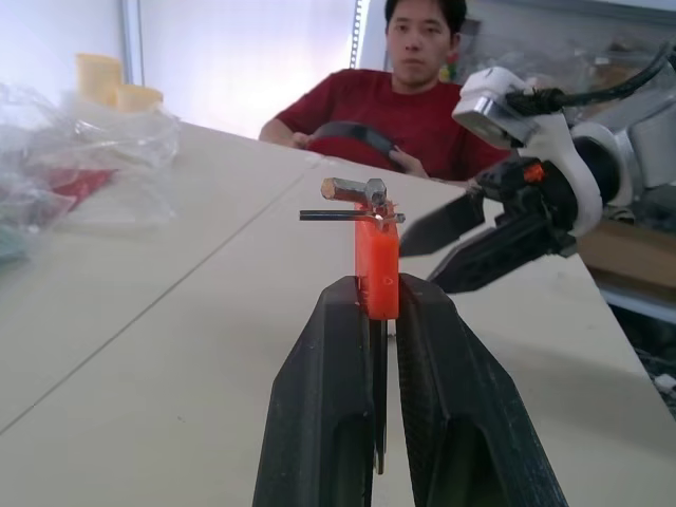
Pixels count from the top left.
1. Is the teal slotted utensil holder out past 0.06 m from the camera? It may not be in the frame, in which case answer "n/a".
n/a
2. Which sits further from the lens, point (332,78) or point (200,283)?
point (332,78)
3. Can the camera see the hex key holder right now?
yes
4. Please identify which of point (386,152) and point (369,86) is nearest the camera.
point (386,152)
